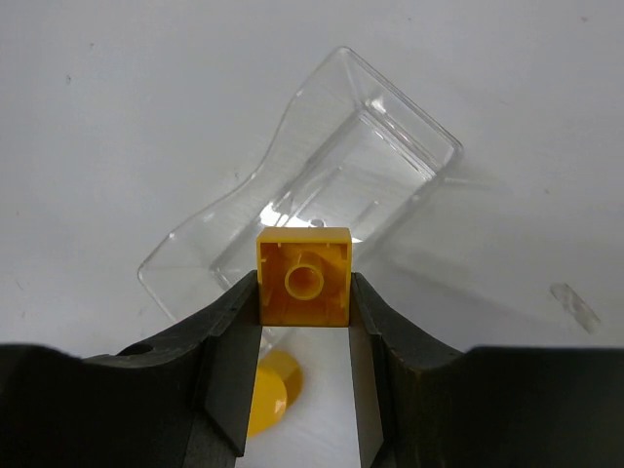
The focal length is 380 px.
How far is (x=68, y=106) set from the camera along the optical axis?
302 mm

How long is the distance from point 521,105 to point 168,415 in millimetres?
238

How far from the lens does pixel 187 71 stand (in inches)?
10.92

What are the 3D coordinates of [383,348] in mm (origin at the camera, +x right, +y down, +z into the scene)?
(12, 23, 76)

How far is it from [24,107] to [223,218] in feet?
0.68

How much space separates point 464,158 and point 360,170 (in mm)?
63

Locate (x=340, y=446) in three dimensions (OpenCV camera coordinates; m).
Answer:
(0.012, 0.133, 0.234)

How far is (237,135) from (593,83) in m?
0.22

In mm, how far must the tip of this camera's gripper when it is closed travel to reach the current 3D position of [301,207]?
107

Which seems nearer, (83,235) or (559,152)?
(559,152)

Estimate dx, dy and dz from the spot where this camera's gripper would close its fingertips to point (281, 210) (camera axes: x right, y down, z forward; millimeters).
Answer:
(-20, -33, 104)

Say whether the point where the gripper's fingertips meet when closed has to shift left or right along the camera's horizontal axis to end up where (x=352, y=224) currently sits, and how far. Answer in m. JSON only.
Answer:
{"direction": "right", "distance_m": 0.026}

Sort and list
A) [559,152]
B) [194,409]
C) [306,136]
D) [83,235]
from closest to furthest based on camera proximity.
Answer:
[194,409] < [559,152] < [306,136] < [83,235]

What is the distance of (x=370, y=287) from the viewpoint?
0.12 m

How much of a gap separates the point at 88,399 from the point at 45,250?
12.61 inches

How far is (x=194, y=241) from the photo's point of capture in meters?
0.27

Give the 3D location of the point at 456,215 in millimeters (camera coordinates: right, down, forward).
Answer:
(81, -9, 227)

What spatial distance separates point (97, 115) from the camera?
294 millimetres

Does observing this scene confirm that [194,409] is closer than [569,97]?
Yes

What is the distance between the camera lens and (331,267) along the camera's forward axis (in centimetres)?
13.5

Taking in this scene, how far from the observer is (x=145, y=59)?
11.30 inches

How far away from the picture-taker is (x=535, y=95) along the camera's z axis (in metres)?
0.22

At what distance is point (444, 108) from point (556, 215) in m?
0.09

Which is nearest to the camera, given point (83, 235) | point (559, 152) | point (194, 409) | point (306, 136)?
point (194, 409)

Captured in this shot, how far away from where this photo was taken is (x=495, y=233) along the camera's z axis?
22.1 cm

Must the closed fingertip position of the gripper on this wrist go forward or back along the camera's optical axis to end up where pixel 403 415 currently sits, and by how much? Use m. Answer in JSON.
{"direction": "back", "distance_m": 0.093}

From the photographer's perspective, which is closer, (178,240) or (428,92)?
(428,92)
